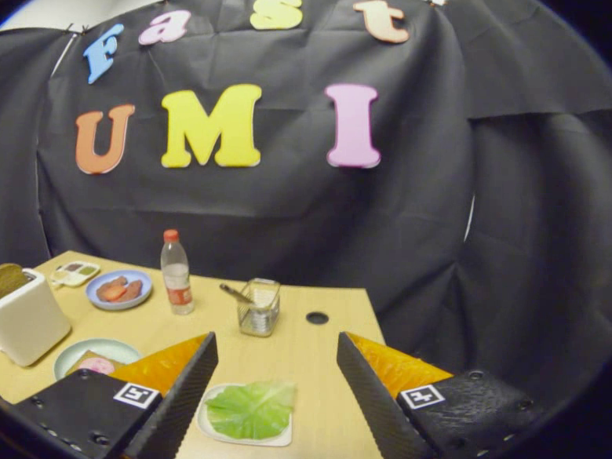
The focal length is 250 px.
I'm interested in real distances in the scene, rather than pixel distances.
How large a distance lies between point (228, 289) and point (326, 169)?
0.50 meters

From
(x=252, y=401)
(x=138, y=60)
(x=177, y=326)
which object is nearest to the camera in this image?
(x=252, y=401)

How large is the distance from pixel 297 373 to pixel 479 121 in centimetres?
92.8

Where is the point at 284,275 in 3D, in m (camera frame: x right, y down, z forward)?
(-0.073, 0.185, 0.866)

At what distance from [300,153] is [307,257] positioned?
39.0cm

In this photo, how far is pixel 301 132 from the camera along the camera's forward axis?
71.9cm

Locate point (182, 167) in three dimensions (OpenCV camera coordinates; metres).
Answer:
(-0.416, -0.241, 0.760)

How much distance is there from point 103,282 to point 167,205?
0.38 m

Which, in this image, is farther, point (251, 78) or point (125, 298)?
point (251, 78)

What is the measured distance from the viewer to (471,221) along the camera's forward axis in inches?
27.26

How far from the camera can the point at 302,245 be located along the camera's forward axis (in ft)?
2.73

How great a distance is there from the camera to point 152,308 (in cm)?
53.8

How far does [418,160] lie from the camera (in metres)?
0.72

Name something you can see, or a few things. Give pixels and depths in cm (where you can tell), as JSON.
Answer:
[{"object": "white tray", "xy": [281, 440]}, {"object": "bread slice", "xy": [7, 278]}, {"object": "toaster", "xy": [20, 316]}, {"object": "bench", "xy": [276, 359], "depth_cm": 42.2}]

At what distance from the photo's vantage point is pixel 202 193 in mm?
783

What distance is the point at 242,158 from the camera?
2.461ft

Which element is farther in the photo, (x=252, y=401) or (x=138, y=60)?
(x=138, y=60)

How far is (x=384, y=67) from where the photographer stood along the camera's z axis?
631mm
